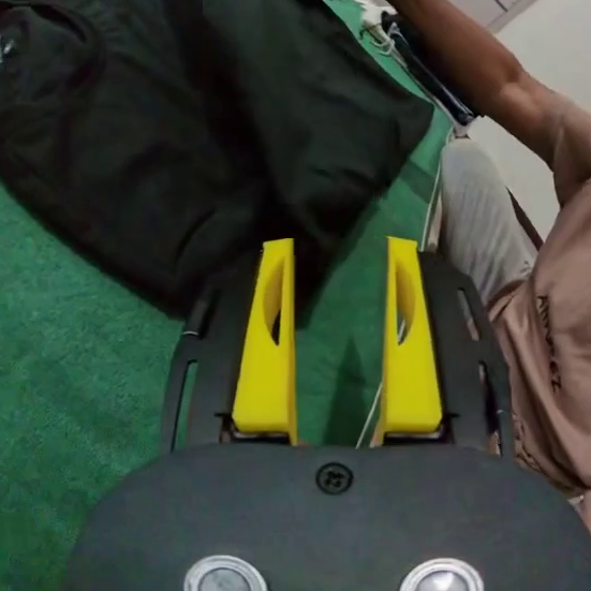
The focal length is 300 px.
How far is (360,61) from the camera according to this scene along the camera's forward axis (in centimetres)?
52.0

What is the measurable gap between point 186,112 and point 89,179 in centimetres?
11.6

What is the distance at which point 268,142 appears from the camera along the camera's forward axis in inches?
11.20

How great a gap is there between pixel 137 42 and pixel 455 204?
64.8cm

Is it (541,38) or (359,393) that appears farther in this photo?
(541,38)

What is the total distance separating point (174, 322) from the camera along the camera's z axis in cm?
22.3

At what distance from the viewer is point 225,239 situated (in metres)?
0.244

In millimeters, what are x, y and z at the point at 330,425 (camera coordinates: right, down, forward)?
(29, 118, 261)

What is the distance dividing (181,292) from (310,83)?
1.302 feet

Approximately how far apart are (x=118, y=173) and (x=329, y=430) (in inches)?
10.92

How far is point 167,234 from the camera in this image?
0.734 feet

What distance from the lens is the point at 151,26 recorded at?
25.6cm

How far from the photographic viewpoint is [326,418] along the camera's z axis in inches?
10.28

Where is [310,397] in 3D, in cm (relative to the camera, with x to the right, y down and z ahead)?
(1.1, 8.9, 26.0)

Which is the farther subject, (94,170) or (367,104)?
(367,104)

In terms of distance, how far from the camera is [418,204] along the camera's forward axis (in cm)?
46.5

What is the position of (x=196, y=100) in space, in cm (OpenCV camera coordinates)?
(-10.7, -19.0, 25.7)

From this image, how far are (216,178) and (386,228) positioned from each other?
238 mm

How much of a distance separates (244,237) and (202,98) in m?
0.158

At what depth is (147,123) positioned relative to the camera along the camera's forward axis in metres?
0.227

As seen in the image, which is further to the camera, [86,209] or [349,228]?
[349,228]

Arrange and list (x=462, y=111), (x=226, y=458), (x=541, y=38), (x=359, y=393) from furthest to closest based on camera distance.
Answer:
1. (x=541, y=38)
2. (x=462, y=111)
3. (x=359, y=393)
4. (x=226, y=458)

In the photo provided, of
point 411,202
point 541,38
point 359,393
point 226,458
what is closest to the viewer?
point 226,458
